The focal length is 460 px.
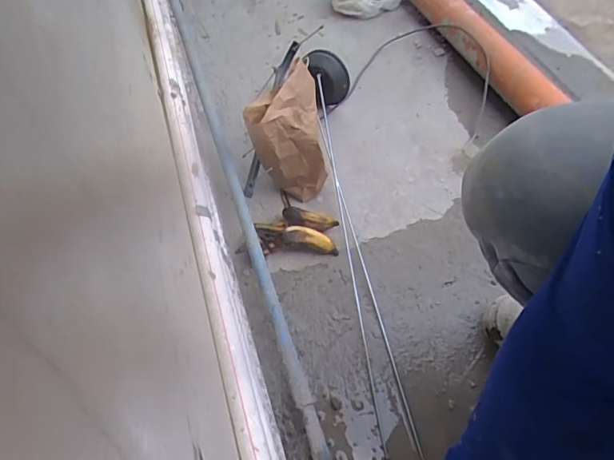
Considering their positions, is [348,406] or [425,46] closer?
[348,406]

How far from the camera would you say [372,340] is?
71.6 cm

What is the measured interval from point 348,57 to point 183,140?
2.104ft

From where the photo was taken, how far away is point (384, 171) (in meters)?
0.906

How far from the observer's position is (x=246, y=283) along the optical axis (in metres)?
0.781

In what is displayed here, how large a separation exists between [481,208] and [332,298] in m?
0.385

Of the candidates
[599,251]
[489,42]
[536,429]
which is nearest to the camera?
[599,251]

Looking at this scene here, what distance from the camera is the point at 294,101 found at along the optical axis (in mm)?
711

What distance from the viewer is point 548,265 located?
0.390 meters

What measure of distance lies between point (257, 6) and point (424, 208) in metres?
0.682

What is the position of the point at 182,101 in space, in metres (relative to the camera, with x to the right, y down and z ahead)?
(-0.177, -0.183, 0.651)

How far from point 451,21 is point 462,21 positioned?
28mm

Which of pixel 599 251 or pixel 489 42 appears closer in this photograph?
pixel 599 251

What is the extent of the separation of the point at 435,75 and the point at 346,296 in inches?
24.69

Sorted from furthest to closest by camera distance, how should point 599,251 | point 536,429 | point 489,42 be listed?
point 489,42, point 536,429, point 599,251

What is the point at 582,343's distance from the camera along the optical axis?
308 mm

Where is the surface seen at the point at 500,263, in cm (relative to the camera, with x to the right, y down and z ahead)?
(18.2, 3.1, 42.9)

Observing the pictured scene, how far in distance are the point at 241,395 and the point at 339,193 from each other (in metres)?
0.477

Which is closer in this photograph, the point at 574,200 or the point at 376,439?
the point at 574,200

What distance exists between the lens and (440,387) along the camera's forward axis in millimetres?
673

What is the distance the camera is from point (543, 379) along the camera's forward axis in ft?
1.140

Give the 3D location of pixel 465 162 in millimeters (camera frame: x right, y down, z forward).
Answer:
(321, -137, 925)

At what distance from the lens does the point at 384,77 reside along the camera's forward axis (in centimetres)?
106.8
